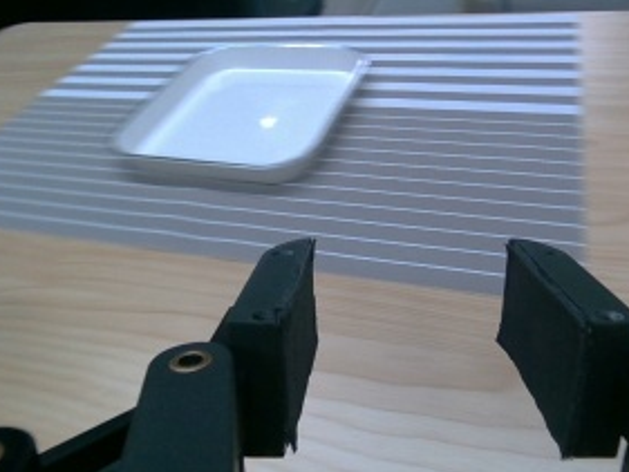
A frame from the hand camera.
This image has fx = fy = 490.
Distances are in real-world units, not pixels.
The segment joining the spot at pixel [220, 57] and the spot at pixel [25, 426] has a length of 30.2 cm.
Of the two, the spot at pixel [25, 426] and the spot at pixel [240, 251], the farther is the spot at pixel [240, 251].
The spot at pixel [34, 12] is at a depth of 131.3 cm.
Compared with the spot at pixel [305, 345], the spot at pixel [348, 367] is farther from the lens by 11.8 cm.
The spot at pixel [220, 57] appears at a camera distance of 41.4 cm.
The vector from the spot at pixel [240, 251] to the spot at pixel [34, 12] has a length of 135.6 cm.
